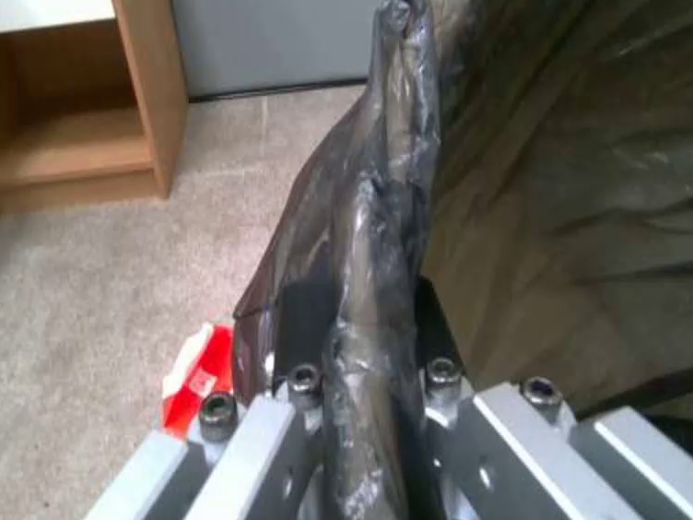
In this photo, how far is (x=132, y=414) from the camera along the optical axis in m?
0.621

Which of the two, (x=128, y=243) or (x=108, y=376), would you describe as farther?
(x=128, y=243)

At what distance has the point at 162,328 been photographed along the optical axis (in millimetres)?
709

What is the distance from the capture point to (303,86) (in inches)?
47.25

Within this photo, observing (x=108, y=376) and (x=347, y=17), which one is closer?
(x=108, y=376)

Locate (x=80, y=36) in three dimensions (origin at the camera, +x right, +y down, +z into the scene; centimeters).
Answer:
(-61.9, -39.1, 101.3)

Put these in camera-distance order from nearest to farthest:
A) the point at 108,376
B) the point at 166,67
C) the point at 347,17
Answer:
the point at 108,376
the point at 166,67
the point at 347,17

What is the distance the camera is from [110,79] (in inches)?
42.53

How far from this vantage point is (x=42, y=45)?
100.4 centimetres

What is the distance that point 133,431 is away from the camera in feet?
1.981

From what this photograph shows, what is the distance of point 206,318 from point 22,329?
30.2 cm

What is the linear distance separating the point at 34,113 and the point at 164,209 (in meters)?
0.414

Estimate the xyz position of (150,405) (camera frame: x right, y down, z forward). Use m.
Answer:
(-0.278, 0.155, 0.630)

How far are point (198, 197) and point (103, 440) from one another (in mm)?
427

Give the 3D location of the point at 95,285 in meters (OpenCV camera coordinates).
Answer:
(-0.437, 0.034, 0.764)

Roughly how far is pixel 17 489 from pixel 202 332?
0.880 ft

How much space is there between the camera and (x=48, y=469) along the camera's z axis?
564 millimetres

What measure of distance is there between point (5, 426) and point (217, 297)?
12.81 inches

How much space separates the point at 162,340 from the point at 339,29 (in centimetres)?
73.9

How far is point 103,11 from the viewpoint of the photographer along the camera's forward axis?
0.708 meters

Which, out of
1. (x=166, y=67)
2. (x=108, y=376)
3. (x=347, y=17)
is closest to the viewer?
(x=108, y=376)

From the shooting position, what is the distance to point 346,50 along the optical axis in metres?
1.167

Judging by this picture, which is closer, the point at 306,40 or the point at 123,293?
the point at 123,293
